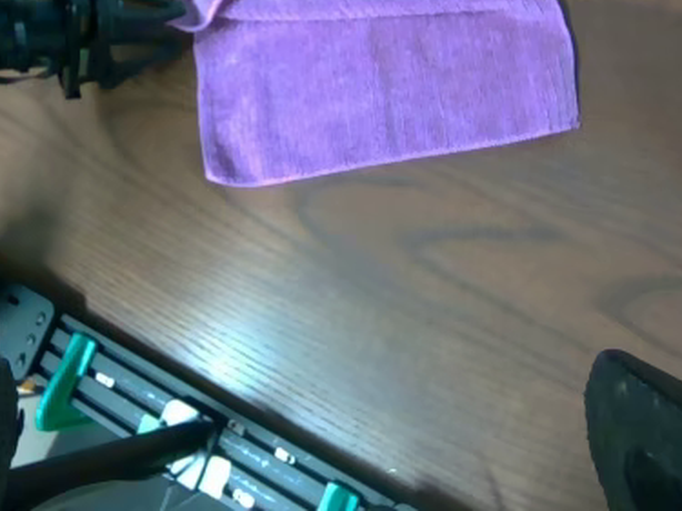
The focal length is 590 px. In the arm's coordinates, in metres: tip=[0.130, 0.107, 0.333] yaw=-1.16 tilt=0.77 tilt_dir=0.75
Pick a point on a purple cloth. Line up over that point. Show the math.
Purple cloth: at (384, 46)
Where the gripper would land: (448, 365)
Gap right in the image ≈ -0.033 m
Gap up in the image ≈ 0.249 m
Image right, in the arm's axes = (cos(yaw), sin(yaw)) = (cos(-1.16), sin(-1.16)) = (0.399, -0.917)
Image up, in the arm's axes = (-sin(yaw), cos(yaw)) = (0.917, 0.399)
Move = gap right · image right + gap up · image up = -0.033 · (0.399, -0.917) + 0.249 · (0.917, 0.399) = (0.215, 0.130) m
New position = tip + move = (0.130, 0.107) + (0.215, 0.130) = (0.345, 0.237) m
Distance to move = √(0.215² + 0.130²) = 0.251 m
Lined up before moving (within 0.02 m)? 0.251 ≥ 0.02, so no
